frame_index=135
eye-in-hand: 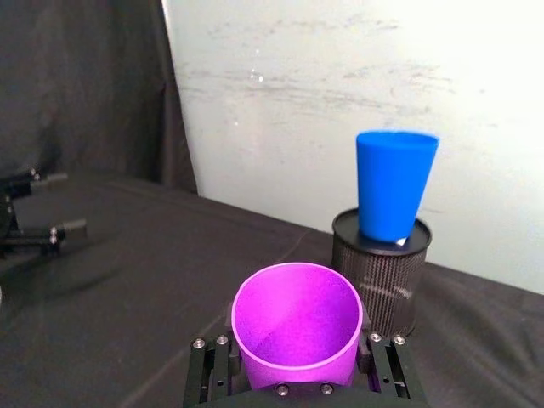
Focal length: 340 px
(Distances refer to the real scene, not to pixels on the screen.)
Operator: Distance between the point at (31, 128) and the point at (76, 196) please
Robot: 21.5 centimeters.
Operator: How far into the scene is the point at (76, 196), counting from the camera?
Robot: 62.1 centimeters.
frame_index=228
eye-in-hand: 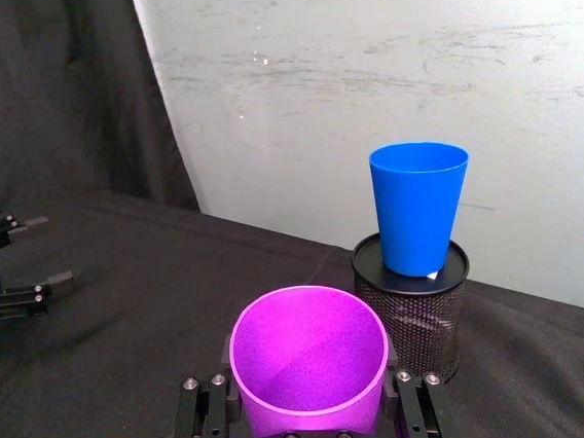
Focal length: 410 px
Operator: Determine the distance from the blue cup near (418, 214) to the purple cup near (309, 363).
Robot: 13.4 centimeters.
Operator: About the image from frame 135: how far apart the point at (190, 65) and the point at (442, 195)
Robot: 69.6 centimeters.
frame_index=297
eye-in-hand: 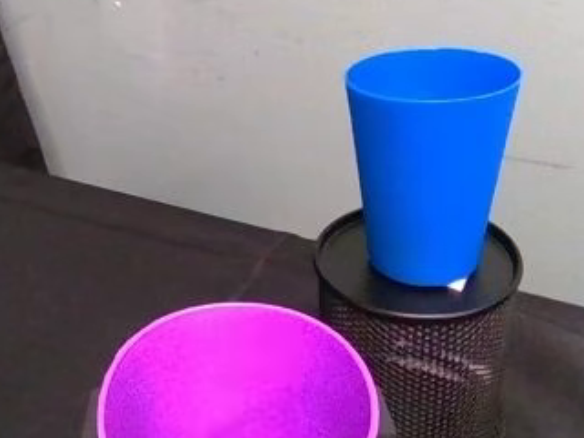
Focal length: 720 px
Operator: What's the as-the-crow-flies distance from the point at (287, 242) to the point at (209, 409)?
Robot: 33.8 centimeters.
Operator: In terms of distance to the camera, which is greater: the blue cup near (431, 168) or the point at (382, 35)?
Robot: The point at (382, 35).
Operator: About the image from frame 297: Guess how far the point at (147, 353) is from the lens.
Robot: 15.5 centimeters.
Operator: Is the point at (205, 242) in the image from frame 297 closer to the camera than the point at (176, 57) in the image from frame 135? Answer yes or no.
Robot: Yes.
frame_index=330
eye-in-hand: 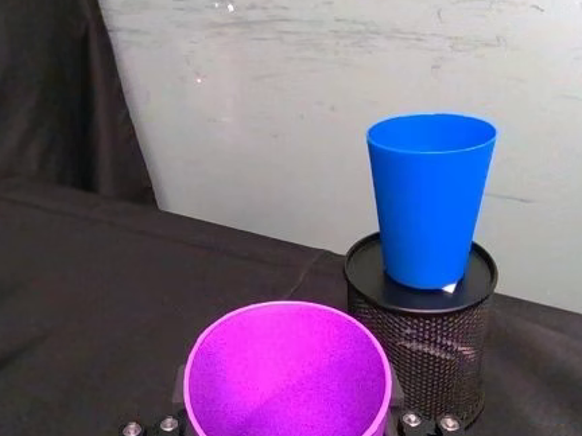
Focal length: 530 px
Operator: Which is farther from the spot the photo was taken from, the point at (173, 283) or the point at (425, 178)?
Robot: The point at (173, 283).
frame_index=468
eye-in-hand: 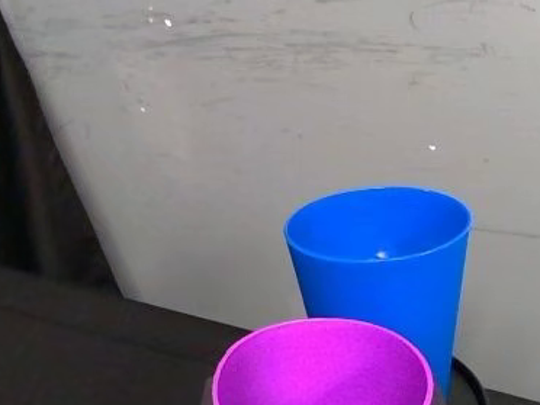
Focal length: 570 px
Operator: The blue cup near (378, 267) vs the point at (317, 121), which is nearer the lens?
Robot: The blue cup near (378, 267).
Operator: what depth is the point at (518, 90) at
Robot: 51.1 centimeters.
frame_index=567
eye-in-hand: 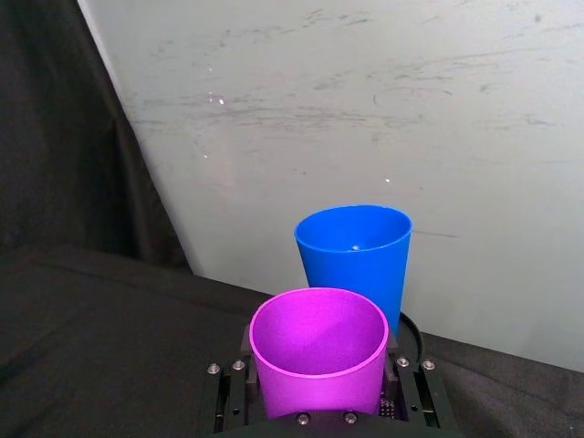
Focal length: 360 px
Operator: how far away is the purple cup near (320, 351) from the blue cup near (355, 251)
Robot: 5.1 centimeters.
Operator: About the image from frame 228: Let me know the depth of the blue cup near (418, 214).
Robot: 26.1 centimeters.
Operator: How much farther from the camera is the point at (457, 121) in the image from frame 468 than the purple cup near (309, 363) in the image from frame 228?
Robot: 38.8 centimeters.
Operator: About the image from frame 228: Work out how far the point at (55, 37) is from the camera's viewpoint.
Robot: 72.4 centimeters.
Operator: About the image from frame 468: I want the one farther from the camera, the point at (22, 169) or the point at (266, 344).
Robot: The point at (22, 169).
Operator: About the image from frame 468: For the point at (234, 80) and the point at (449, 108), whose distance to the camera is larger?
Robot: The point at (234, 80).
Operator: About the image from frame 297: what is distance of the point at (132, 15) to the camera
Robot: 84.0 centimeters.
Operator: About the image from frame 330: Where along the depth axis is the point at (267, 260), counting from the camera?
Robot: 50.5 centimeters.
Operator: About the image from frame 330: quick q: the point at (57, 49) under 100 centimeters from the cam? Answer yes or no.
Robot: Yes.
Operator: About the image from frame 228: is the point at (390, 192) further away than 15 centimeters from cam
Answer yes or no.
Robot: Yes.
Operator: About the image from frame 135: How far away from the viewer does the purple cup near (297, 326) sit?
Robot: 16.9 centimeters.
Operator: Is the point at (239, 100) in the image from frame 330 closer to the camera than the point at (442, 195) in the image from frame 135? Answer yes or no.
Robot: No.
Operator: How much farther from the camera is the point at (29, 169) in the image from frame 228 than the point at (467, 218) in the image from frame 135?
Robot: 12.0 centimeters.
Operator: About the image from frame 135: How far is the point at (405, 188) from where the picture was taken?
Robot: 25.3 centimeters.
